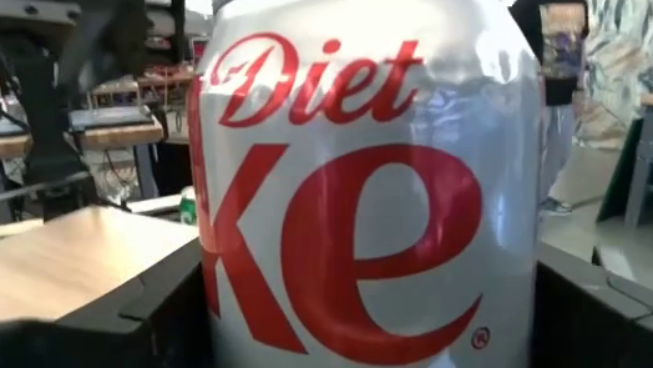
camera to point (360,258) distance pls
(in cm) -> I'd say 6.2cm.
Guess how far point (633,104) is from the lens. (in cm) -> I'd estimate 384.4cm.
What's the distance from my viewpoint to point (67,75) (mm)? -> The camera is 185mm from point (67,75).
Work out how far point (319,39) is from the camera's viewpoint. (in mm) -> 61mm.
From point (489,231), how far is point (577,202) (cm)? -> That's roughly 378.9cm.
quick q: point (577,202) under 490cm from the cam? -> Yes.
